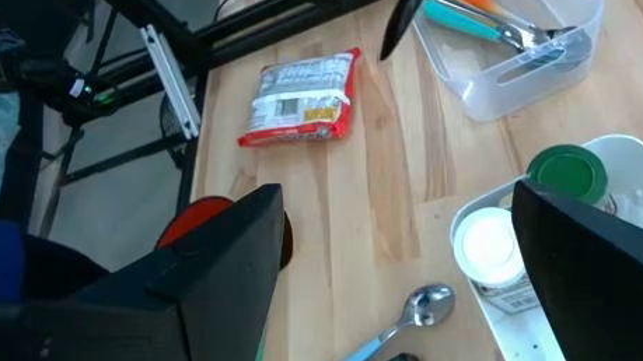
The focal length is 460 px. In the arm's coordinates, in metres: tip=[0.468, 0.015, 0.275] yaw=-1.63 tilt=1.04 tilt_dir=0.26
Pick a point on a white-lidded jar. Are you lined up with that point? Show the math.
White-lidded jar: pixel (489, 244)
Going straight down, the gripper lands at: (566, 357)
Offset right in the picture ≈ -0.017 m
Offset up in the picture ≈ 0.047 m
Picture right, in the arm's axes = (cos(yaw), sin(yaw)) = (cos(-1.63), sin(-1.63)) = (-0.059, -0.998)
Picture up, in the arm's axes = (-sin(yaw), cos(yaw)) = (0.998, -0.059)
Move = offset right × picture right + offset up × picture up = -0.017 × (-0.059, -0.998) + 0.047 × (0.998, -0.059) = (0.048, 0.014) m
Goal = tip + move = (0.468, 0.015) + (0.048, 0.014) = (0.516, 0.029) m
Distance to move = √(0.048² + 0.014²) = 0.050 m
Lined up (within 0.02 m)? 0.050 ≥ 0.02, so no
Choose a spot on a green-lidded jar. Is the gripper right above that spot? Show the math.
Green-lidded jar: pixel (566, 174)
Going straight down, the gripper lands at: (566, 357)
Offset right in the picture ≈ 0.033 m
Offset up in the picture ≈ 0.081 m
Picture right, in the arm's axes = (cos(yaw), sin(yaw)) = (cos(-1.63), sin(-1.63)) = (-0.059, -0.998)
Picture up, in the arm's axes = (-sin(yaw), cos(yaw)) = (0.998, -0.059)
Move = offset right × picture right + offset up × picture up = 0.033 × (-0.059, -0.998) + 0.081 × (0.998, -0.059) = (0.079, -0.038) m
Goal = tip + move = (0.468, 0.015) + (0.079, -0.038) = (0.547, -0.023) m
Distance to move = √(0.079² + (-0.038)²) = 0.088 m
Lined up (within 0.02 m)? 0.088 ≥ 0.02, so no
